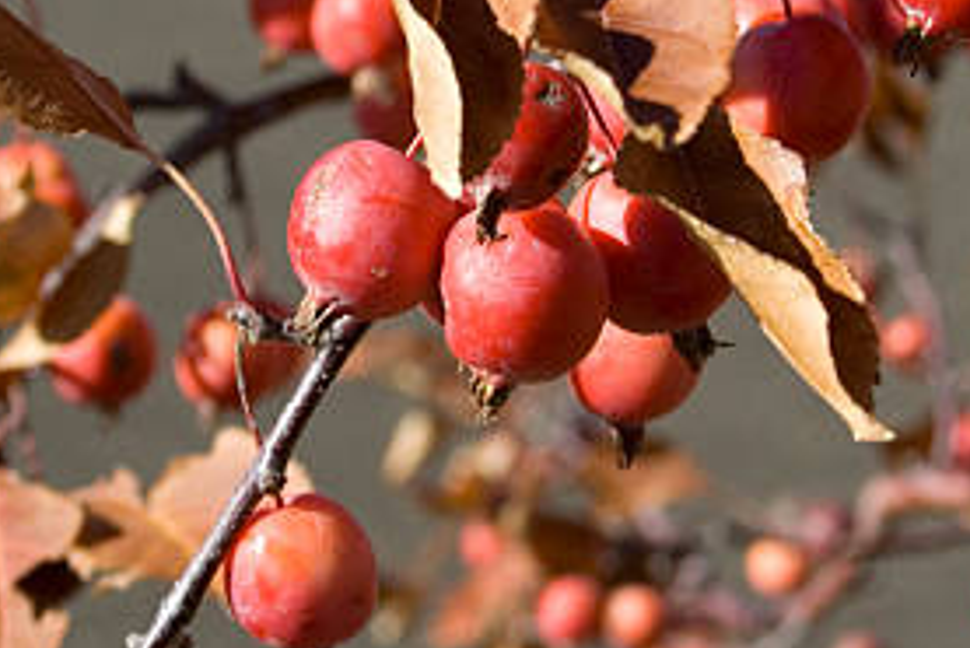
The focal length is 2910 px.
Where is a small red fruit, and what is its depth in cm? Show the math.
Location: (369, 229)
Edges: (355, 141), (379, 316)
Apparent size = sqrt((379 - 355)**2 + (316 - 141)**2) = 177 px
Physical size ~ 1.8 cm
Depth = focal length * physical size / apparent size = 2910 * 1.8 / 177 = 29.6 cm
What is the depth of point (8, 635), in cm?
39.6
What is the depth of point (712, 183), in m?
0.276
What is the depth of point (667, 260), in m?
0.294
